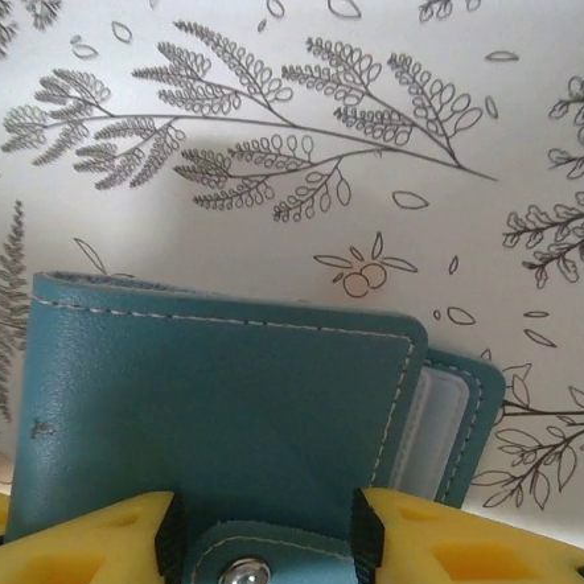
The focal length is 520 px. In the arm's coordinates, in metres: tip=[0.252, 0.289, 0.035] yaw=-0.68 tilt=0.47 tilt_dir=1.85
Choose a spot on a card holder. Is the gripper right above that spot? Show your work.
Card holder: at (218, 410)
Spot straight below the gripper: (269, 513)
Offset right in the picture ≈ -0.006 m
Offset up in the picture ≈ 0.021 m
Picture right, in the arm's axes = (cos(yaw), sin(yaw)) = (cos(-0.68), sin(-0.68)) = (0.778, -0.629)
Picture up, in the arm's axes = (-sin(yaw), cos(yaw)) = (0.629, 0.778)
Move = offset right × picture right + offset up × picture up = -0.006 × (0.778, -0.629) + 0.021 × (0.629, 0.778) = (0.009, 0.020) m
Target = tip + move = (0.252, 0.289) + (0.009, 0.020) = (0.261, 0.309) m
Distance to move = √(0.009² + 0.020²) = 0.022 m
Lined up (within 0.02 m)? 0.022 ≥ 0.02, so no
